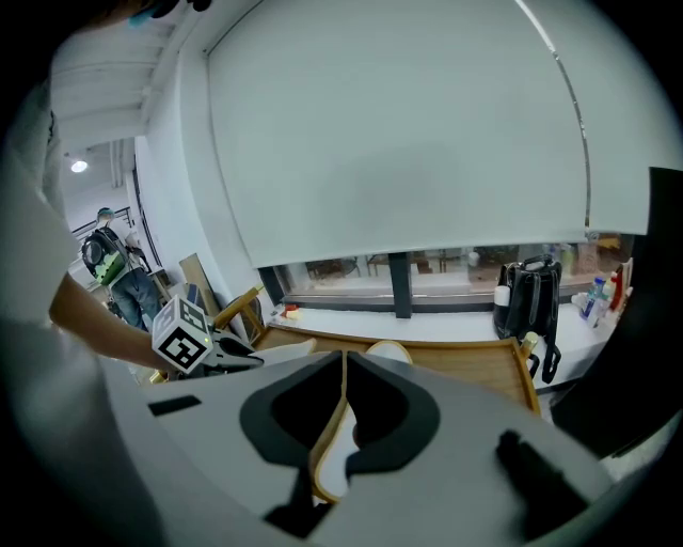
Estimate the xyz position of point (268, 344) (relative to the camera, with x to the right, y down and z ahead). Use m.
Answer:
(-0.228, 0.212, 0.430)

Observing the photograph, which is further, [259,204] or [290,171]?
[259,204]

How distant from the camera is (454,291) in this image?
0.777 m

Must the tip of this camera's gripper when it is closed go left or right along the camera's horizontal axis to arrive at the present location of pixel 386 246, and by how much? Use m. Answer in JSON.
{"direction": "right", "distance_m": 0.169}

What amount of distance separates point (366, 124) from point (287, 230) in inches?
22.25

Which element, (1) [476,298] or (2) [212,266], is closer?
(1) [476,298]

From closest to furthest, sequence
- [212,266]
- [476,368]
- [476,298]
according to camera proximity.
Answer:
1. [476,368]
2. [476,298]
3. [212,266]

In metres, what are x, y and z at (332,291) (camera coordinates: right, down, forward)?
(-0.089, 0.126, 1.129)

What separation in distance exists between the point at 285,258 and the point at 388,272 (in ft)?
2.064

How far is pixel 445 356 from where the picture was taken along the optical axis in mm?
259

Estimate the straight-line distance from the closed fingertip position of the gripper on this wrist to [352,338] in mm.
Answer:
274

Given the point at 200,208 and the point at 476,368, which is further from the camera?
the point at 200,208

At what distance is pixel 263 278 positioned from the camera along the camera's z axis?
108.3 cm

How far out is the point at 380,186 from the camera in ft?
1.700

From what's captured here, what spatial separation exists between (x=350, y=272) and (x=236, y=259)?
771 millimetres

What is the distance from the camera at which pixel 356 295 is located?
3.289ft

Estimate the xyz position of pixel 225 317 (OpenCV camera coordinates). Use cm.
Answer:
(-32.6, 12.2, 37.3)

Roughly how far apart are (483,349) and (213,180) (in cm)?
138.2

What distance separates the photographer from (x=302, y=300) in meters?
1.108

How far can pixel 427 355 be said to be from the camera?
27.6 cm

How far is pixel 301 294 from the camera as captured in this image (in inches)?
47.39

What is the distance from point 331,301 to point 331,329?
0.671 ft

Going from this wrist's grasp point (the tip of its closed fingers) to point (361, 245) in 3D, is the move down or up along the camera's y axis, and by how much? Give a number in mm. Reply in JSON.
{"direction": "up", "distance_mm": 167}

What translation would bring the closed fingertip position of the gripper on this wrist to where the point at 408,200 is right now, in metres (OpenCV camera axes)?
(0.224, -0.304, 0.398)

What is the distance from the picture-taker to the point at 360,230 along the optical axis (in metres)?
0.618

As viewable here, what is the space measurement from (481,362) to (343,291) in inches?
35.91

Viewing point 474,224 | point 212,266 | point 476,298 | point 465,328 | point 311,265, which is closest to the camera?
point 474,224
